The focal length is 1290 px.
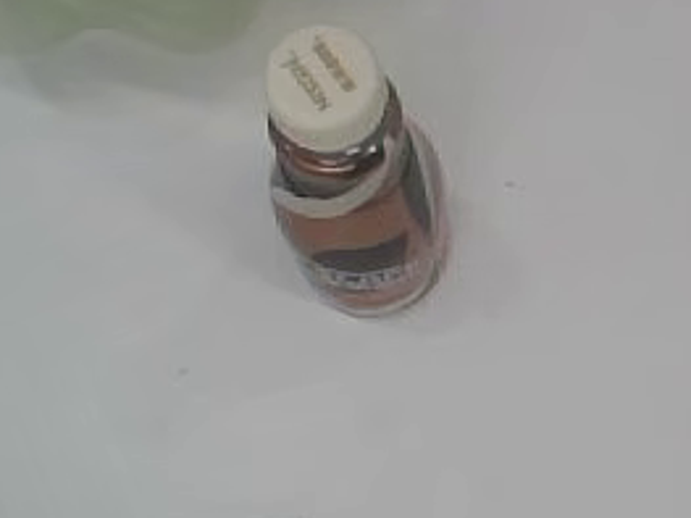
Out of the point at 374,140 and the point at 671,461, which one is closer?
the point at 374,140

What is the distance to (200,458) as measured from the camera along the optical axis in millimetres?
487

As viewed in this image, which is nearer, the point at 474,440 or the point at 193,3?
the point at 474,440

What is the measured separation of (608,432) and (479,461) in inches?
1.93

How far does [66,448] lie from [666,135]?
257mm

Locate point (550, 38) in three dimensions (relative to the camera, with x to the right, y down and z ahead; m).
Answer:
(0.083, -0.089, 0.517)

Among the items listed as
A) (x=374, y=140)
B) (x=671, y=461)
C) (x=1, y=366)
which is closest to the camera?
(x=374, y=140)

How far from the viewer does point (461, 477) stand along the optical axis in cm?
47.4

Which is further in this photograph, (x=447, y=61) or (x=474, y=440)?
(x=447, y=61)

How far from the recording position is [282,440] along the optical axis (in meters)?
0.485

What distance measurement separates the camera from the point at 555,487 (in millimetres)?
468

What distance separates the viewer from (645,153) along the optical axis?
19.66 inches

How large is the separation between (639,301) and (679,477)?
0.223 ft

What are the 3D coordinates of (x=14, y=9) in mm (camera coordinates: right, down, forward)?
(-121, -93, 503)

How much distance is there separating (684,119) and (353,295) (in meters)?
0.154

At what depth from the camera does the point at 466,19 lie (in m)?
0.523

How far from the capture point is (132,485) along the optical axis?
487 mm

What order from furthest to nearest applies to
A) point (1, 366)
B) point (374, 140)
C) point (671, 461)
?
point (1, 366), point (671, 461), point (374, 140)

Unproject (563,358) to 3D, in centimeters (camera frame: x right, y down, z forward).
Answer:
(8.2, 3.8, 48.1)

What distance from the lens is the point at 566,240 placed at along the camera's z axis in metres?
0.493

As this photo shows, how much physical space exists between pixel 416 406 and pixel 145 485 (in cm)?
10.3

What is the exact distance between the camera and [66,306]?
0.508 metres

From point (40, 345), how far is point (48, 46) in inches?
4.38
